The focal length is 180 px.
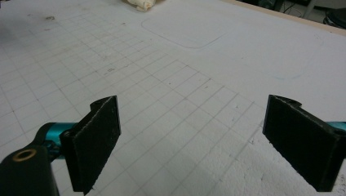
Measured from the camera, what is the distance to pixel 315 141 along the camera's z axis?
68 millimetres

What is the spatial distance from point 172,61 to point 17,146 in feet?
0.628

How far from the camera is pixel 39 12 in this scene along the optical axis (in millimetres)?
378

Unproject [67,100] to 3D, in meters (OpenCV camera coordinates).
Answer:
(-0.117, 0.003, 0.196)

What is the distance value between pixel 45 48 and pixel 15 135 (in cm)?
16.7

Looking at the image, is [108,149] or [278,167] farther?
[278,167]

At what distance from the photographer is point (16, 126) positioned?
0.566 ft

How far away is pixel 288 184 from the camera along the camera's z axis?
13.5cm

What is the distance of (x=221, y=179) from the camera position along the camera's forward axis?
0.452ft

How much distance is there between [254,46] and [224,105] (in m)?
0.146

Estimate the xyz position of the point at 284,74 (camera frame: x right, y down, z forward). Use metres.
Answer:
(0.147, -0.031, 0.232)

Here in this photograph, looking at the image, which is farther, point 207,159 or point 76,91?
point 76,91

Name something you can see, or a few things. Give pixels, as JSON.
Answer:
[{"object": "cloth", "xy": [140, 3]}]

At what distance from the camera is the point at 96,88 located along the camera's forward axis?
0.210m

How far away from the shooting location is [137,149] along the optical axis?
15.6 centimetres

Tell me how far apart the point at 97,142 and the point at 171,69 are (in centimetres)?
17.6

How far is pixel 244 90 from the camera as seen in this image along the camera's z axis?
0.210 meters

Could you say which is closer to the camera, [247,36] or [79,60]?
[79,60]
